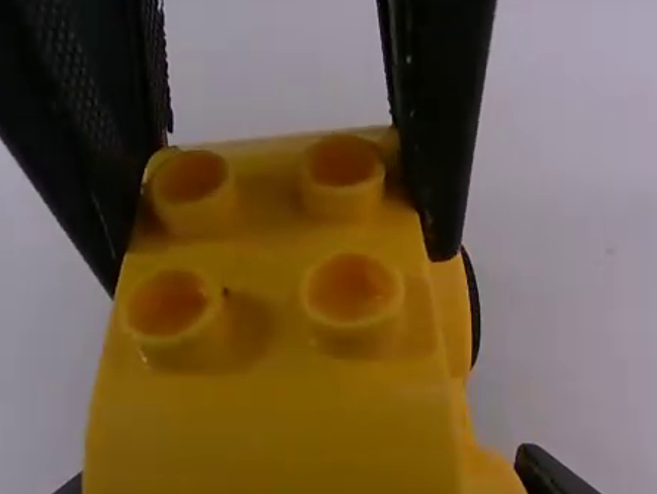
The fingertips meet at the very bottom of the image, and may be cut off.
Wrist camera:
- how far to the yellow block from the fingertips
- 4.9 cm
